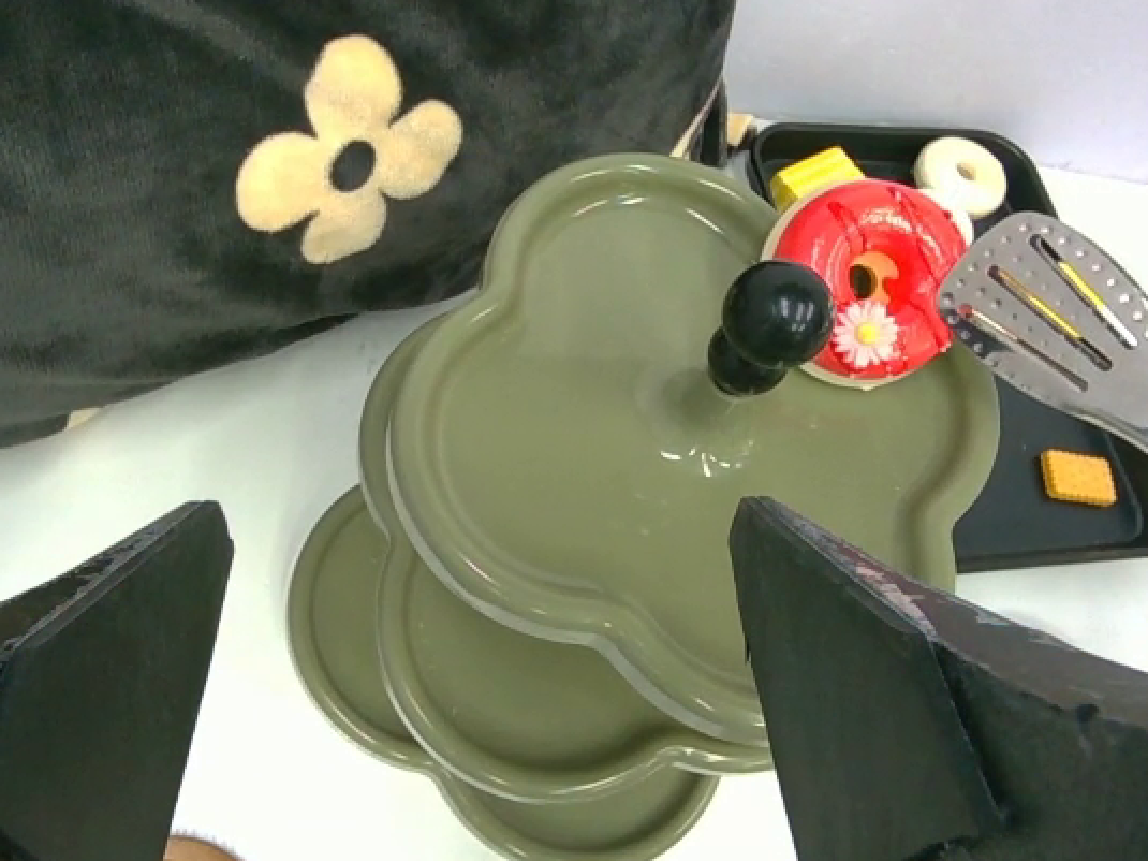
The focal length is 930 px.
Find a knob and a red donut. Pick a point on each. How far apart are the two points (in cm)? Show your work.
Knob: at (769, 336), depth ≈ 24.1 cm
Red donut: at (865, 232), depth ≈ 29.9 cm
Gap in the image plane ≈ 6.2 cm
Depth gap = 29.9 - 24.1 = 5.8 cm
Straight-line distance = √(gap in the image plane² + depth gap²) = √(6.2² + 5.8²) = 8.5 cm
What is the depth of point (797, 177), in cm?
65.8
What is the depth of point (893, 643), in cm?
9.0
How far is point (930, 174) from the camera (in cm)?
68.4
